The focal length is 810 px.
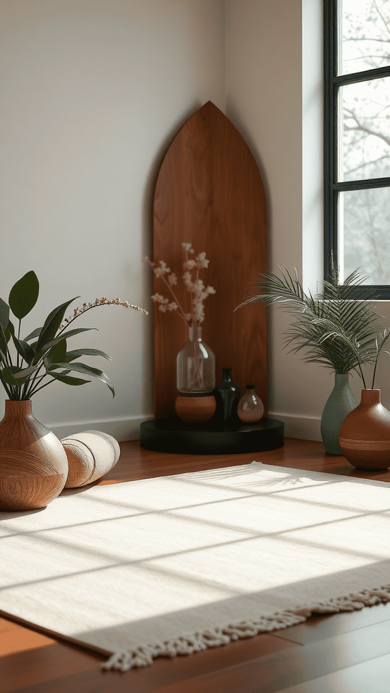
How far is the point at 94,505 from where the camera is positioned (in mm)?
2920

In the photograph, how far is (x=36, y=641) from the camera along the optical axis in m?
1.68

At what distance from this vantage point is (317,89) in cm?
463

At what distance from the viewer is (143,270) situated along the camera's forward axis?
15.0ft

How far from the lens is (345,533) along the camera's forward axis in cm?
247

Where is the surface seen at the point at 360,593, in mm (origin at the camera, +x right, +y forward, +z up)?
(392, 1914, -585)

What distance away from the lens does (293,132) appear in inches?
182

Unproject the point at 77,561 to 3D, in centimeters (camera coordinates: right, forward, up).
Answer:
(-32, 221, -59)

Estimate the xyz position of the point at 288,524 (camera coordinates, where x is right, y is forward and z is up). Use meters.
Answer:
(0.30, 2.60, -0.57)

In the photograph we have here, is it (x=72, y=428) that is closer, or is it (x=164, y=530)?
(x=164, y=530)

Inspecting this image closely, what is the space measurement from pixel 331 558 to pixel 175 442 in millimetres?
1971

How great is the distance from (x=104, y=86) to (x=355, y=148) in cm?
144

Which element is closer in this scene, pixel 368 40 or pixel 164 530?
pixel 164 530

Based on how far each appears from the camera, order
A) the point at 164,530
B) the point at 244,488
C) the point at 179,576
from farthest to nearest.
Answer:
the point at 244,488 > the point at 164,530 > the point at 179,576

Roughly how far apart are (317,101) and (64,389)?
85.4 inches

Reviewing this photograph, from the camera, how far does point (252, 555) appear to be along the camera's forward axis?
2.26 metres

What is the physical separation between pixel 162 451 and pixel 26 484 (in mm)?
1493

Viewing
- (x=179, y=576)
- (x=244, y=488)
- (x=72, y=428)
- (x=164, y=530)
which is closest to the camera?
(x=179, y=576)

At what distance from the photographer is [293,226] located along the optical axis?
4.62 metres

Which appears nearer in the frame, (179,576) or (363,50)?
(179,576)

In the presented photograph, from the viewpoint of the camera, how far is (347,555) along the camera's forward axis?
2246 millimetres

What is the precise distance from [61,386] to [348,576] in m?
2.51

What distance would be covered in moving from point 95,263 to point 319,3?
6.51ft
